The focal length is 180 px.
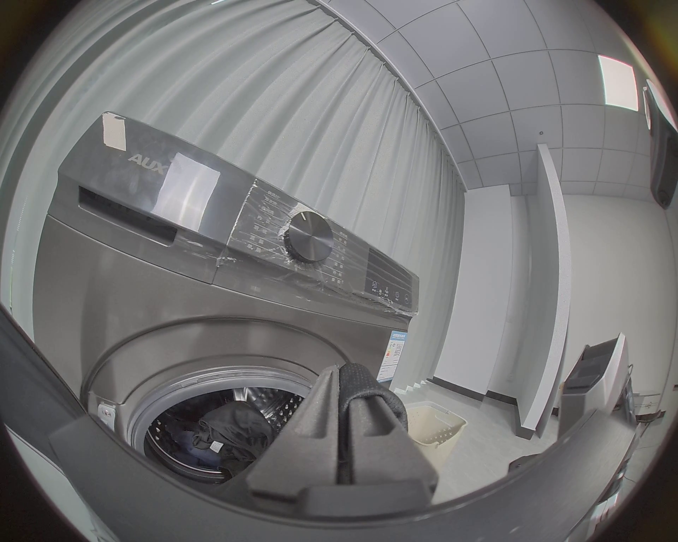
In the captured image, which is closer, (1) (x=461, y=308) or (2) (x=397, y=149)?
(2) (x=397, y=149)

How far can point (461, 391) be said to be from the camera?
1.732m

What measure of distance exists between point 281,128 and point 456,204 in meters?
2.388

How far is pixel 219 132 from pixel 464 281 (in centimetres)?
279.3

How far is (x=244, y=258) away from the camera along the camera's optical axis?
0.551 feet

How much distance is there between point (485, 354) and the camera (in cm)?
170.3

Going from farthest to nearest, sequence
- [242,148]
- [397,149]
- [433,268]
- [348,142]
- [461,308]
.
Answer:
[461,308] > [433,268] > [397,149] > [348,142] > [242,148]

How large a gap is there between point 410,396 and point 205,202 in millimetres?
2099

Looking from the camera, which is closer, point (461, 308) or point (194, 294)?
point (194, 294)

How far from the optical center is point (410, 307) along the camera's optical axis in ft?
1.163

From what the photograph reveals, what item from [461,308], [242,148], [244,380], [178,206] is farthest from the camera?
[461,308]

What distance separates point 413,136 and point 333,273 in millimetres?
1872

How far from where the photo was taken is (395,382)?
1466 millimetres

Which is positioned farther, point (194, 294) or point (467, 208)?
point (467, 208)

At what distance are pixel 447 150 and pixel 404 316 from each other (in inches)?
102.33

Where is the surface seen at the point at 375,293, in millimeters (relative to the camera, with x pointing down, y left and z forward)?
(36, -58, 286)

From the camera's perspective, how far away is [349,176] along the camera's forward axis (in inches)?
38.63

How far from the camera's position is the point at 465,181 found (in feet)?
7.587

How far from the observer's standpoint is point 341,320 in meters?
0.253

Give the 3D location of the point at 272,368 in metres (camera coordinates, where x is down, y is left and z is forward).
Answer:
(0.122, 0.082, 0.204)

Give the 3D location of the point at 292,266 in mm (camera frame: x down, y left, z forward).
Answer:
(-5, 50, 198)

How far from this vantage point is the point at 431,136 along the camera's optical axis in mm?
1682

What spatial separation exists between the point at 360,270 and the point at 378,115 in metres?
1.504
